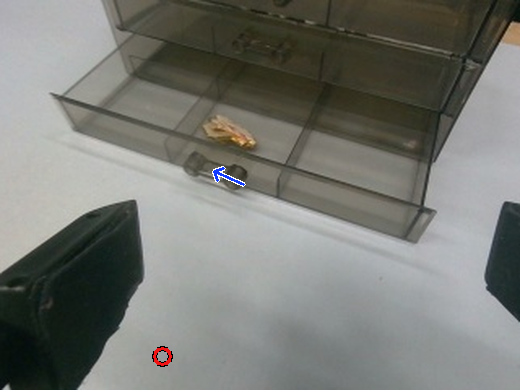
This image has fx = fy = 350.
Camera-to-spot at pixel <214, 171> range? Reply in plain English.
I'd estimate 7.8 in.
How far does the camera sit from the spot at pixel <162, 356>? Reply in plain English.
The depth is 6.0 in.
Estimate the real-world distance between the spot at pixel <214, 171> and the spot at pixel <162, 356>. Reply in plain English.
Close to 3.8 in.
